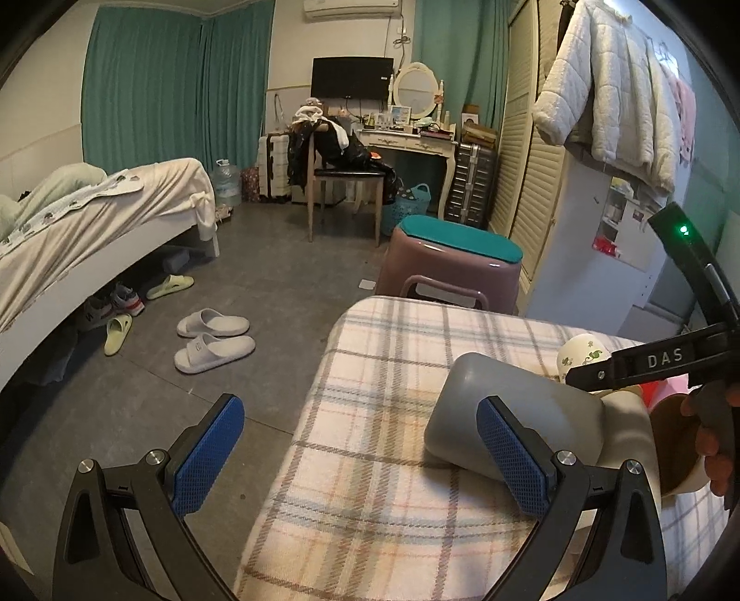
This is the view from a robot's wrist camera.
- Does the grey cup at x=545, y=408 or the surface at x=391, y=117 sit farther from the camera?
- the surface at x=391, y=117
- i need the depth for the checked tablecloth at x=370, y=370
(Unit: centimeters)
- around 23.0 centimeters
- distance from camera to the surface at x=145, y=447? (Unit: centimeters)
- around 57.3 centimeters
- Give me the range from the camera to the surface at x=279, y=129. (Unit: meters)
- around 2.346 meters
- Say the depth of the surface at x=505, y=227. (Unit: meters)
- around 1.704 meters
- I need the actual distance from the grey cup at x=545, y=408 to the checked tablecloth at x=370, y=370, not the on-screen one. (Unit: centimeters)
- around 14.1 centimeters
